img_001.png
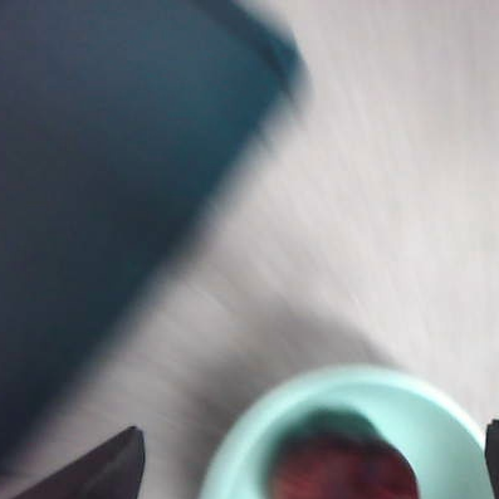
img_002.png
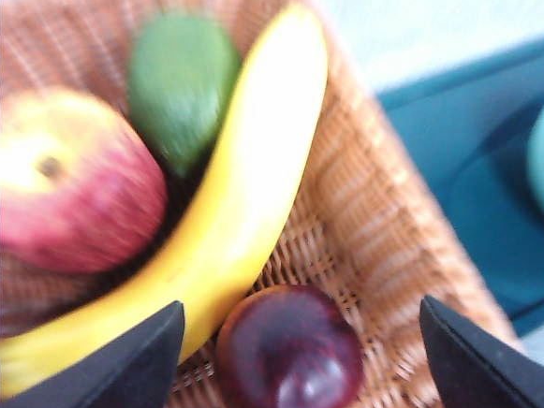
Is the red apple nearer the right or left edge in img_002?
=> Left
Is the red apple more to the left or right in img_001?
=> Right
